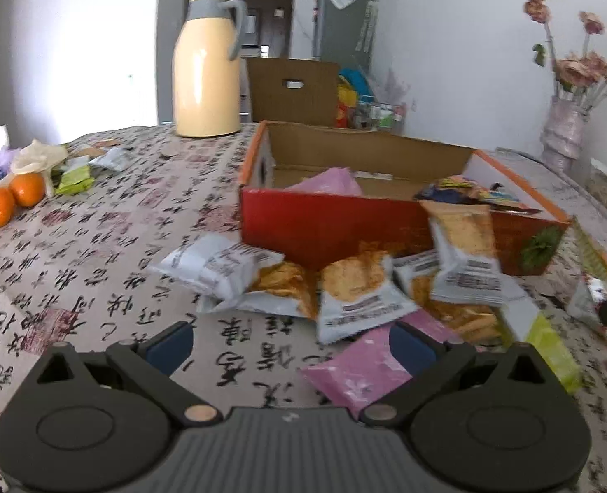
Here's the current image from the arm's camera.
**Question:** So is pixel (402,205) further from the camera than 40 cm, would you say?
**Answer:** no

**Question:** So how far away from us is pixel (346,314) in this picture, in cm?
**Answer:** 19.0

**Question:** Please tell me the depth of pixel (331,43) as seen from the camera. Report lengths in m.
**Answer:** 2.529

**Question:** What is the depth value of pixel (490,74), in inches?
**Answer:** 39.1

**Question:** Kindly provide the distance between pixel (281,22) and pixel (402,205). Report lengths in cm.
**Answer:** 483.2

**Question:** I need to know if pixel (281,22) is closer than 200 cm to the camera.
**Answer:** no

